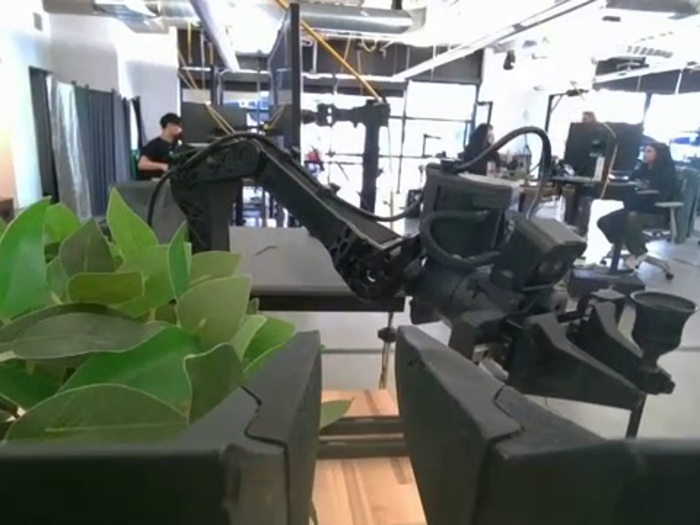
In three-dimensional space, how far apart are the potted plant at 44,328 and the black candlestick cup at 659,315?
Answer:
about 30.7 cm
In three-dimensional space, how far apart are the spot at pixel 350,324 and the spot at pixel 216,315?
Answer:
about 309.6 cm
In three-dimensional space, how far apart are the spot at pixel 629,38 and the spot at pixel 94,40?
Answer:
about 581.2 cm
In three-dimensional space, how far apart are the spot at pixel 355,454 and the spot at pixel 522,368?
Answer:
about 40.4 cm
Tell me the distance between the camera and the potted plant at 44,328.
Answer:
about 10.8 cm
